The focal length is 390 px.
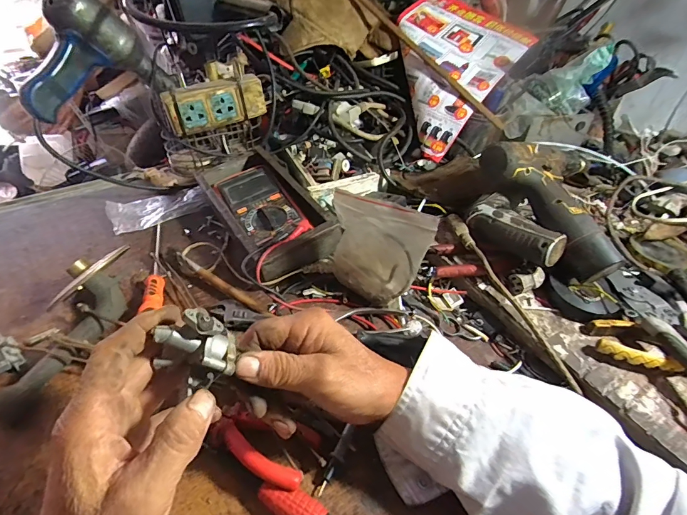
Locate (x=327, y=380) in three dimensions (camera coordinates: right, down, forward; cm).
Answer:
(-1.1, 8.5, 26.7)

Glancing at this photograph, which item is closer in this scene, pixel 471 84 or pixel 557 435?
pixel 557 435

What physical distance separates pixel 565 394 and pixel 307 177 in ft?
1.357

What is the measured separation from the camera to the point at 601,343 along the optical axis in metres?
0.383

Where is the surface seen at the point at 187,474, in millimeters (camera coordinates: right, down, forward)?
(-129, 180, 322)

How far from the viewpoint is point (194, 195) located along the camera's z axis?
57.2cm

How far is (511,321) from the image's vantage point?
423mm

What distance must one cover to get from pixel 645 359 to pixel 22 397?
1.859 feet

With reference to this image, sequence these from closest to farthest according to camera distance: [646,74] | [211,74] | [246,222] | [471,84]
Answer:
[246,222]
[211,74]
[471,84]
[646,74]

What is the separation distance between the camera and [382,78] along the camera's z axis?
65.5 centimetres

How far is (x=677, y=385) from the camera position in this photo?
36.8cm

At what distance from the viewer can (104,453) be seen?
0.204 metres

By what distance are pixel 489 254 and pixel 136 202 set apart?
488mm

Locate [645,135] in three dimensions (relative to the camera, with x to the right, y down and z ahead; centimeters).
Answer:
(63.1, -25.5, 81.0)

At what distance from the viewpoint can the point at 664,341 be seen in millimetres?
373

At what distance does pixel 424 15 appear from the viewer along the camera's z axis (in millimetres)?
670

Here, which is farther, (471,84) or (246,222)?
(471,84)

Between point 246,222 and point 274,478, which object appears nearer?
point 274,478

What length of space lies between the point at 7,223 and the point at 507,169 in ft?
2.124

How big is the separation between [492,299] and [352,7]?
565 millimetres

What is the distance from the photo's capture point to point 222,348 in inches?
10.24

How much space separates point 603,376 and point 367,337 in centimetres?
23.0

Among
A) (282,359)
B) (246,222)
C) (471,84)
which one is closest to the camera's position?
(282,359)
